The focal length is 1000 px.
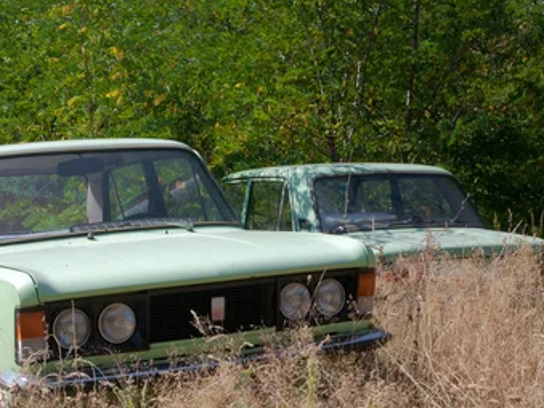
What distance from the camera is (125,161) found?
555cm

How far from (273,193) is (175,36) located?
2.07m

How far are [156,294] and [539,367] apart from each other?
183 cm

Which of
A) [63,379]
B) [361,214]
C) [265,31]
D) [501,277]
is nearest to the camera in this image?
[63,379]

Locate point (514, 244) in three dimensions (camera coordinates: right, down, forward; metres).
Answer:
(1.65, 0.28, 6.86)

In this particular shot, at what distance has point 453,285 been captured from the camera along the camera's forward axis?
6.10 m

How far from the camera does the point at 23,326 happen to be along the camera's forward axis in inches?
156

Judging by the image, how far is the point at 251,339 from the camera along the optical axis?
4449mm

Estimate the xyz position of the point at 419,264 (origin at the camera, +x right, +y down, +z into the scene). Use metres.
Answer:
(0.88, 0.36, 6.03)

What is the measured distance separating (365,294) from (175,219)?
1.26 m

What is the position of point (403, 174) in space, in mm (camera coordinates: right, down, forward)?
(1050, -236, 8058)

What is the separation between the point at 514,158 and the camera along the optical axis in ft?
36.6

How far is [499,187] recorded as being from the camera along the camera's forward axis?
11249 millimetres

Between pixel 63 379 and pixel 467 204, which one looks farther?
pixel 467 204

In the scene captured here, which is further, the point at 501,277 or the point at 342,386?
the point at 501,277

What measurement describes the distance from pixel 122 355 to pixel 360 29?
281 inches

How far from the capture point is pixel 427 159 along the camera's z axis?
10.9 meters

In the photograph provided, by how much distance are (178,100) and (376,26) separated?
2.62 metres

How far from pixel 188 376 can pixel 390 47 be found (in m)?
7.37

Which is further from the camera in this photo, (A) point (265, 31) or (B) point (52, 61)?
(A) point (265, 31)

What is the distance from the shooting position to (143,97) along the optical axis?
8790 millimetres

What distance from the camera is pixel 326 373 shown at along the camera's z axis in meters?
4.38

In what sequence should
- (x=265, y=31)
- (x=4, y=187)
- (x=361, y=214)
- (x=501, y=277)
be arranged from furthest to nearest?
(x=265, y=31)
(x=361, y=214)
(x=501, y=277)
(x=4, y=187)
